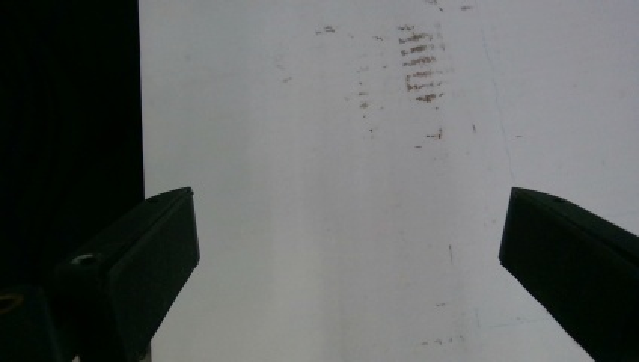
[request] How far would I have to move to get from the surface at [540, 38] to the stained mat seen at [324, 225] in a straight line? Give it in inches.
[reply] 10.0 inches
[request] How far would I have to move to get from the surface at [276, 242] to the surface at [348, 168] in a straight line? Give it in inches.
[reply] 3.3 inches
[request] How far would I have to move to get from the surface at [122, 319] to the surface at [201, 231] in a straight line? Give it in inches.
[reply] 8.0 inches
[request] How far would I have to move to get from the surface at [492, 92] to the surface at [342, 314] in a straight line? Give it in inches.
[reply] 8.8 inches
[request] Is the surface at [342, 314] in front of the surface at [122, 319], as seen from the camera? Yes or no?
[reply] no
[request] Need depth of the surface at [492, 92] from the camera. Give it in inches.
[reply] 11.1 inches
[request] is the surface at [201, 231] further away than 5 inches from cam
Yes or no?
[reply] yes
